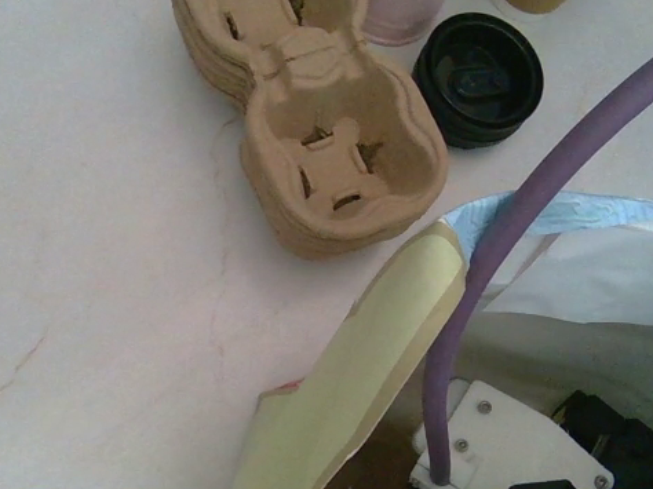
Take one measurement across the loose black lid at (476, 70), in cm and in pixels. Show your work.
True size ≈ 9.2 cm
Edge pixels: (450, 19), (510, 135)
Apparent size = √((510 - 450)² + (135 - 19)²) = 131 px
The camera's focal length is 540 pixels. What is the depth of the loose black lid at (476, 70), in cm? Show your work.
Depth = focal length · true size / apparent size = 540 · 9.2 / 131 = 37.9 cm
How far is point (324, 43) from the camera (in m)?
0.31
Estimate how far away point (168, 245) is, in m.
0.35
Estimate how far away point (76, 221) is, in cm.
34.8
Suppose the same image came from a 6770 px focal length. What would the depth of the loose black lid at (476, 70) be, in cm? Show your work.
Depth = focal length · true size / apparent size = 6770 · 9.2 / 131 = 475.5 cm
